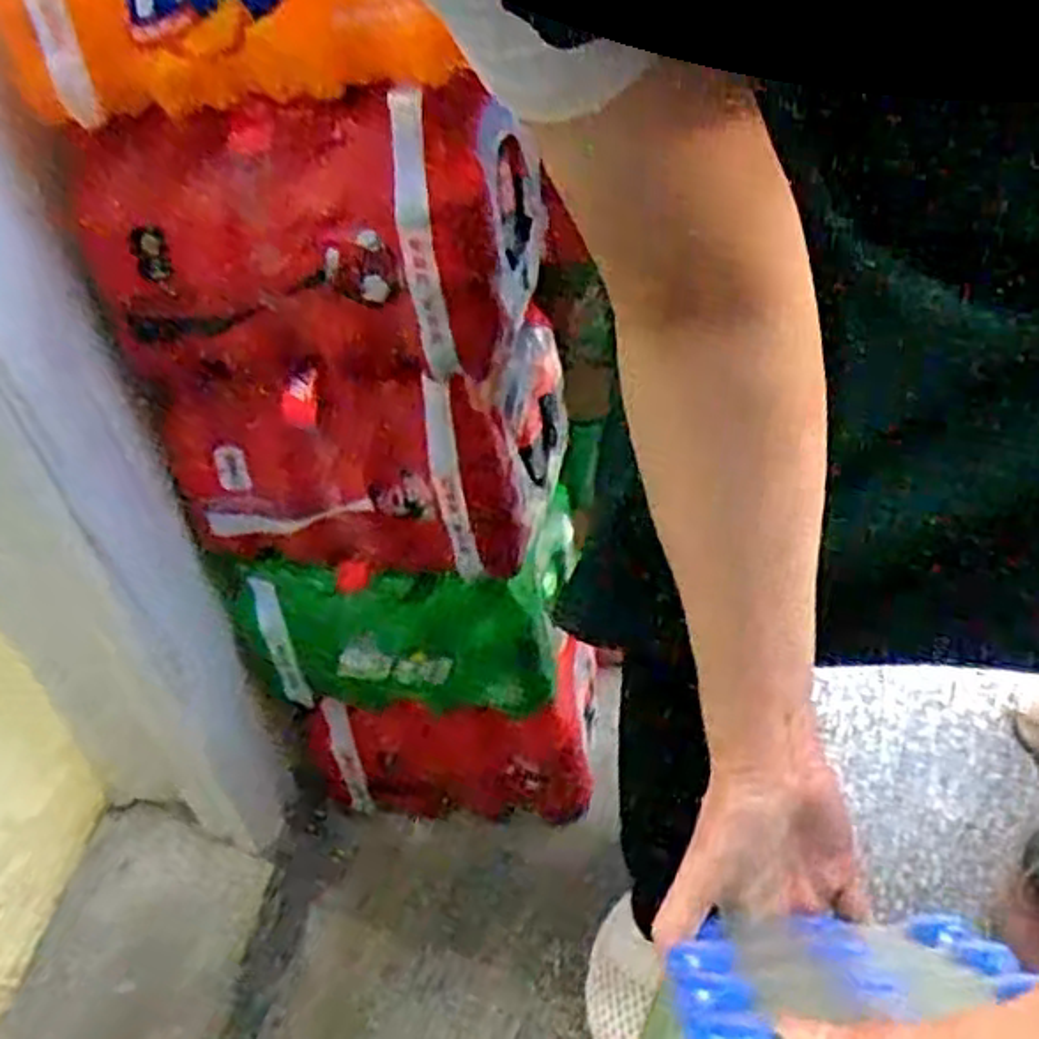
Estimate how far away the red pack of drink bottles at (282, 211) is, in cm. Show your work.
Opposite edges: (88, 267), (547, 216)
Physical span ≈ 28.0 cm
Span in the image = sqrt((547 - 88)^2 + (267 - 216)^2) = 462 px
Focal length ≈ 1050 px
Depth = focal length * physical span / span in the image = 1050 * 28.0 / 462 = 63.6 cm
